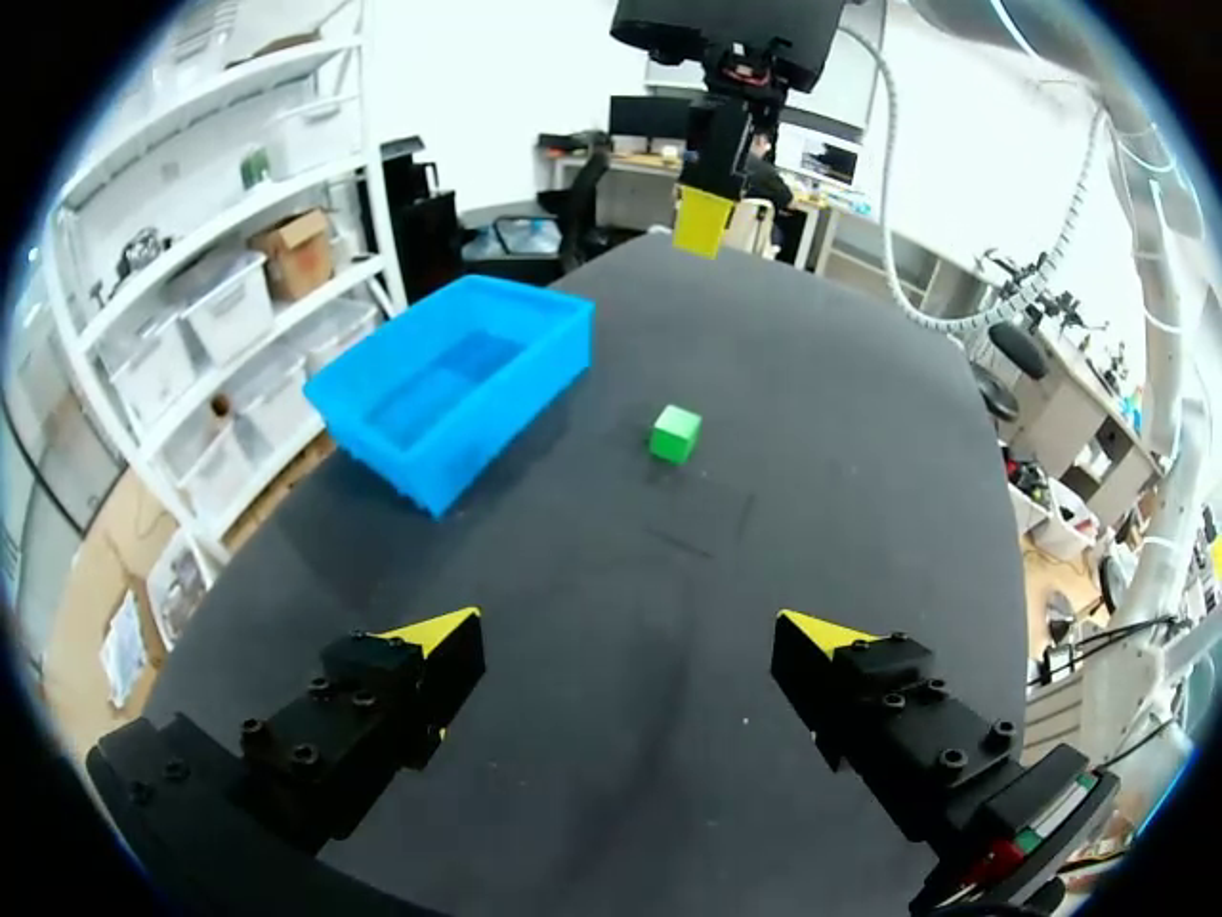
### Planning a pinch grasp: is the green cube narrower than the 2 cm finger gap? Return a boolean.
false

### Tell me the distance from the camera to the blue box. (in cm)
35.6 cm

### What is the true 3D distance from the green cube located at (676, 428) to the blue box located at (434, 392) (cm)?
23.6 cm

